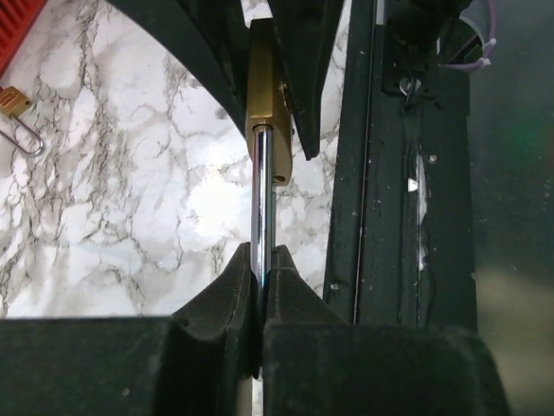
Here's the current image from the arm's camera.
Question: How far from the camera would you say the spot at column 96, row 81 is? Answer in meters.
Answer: About 0.429 meters from the camera.

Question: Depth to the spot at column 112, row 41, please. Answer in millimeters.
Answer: About 449 millimeters from the camera.

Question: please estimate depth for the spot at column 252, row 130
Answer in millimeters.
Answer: Around 129 millimeters.

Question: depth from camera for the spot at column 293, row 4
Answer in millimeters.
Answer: Roughly 107 millimeters from the viewpoint.

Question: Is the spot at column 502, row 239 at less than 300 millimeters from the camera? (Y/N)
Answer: N.

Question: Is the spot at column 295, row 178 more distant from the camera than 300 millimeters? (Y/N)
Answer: Y.

